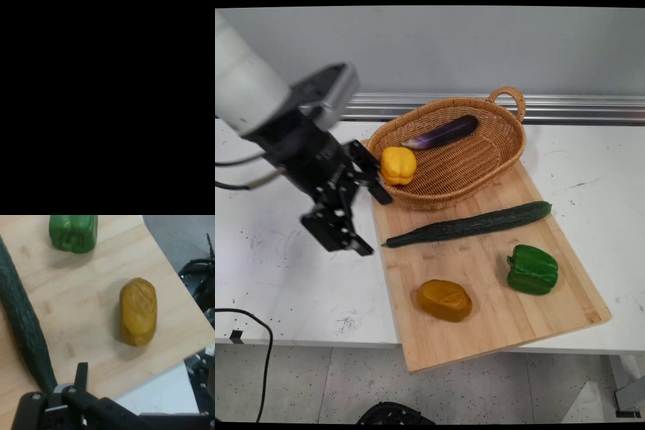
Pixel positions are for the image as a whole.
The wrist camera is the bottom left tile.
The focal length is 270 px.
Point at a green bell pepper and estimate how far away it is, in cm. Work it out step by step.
Location: (73, 232)
Edges: (49, 234), (97, 234)
Size in pixels = 97 - 49 = 48 px
Real size ≈ 6.7 cm
Depth = focal length · real size / size in pixels = 270 · 6.7 / 48 = 37.7 cm
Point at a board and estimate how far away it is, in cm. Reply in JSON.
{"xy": [93, 282], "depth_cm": 40.0}
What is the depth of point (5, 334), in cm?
37.9
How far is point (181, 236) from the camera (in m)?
1.057
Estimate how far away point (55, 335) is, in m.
0.377
